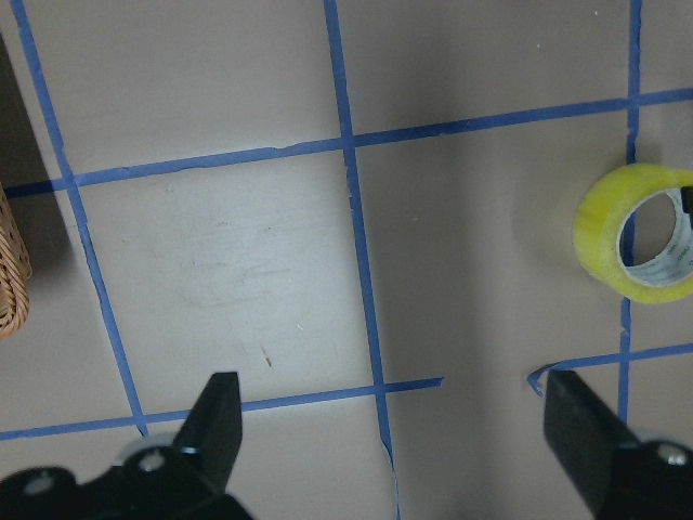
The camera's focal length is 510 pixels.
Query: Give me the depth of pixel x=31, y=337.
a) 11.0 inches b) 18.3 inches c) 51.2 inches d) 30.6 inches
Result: b
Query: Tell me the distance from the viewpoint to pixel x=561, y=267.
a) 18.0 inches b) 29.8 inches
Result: a
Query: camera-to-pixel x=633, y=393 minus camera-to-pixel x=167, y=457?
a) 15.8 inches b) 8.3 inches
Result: a
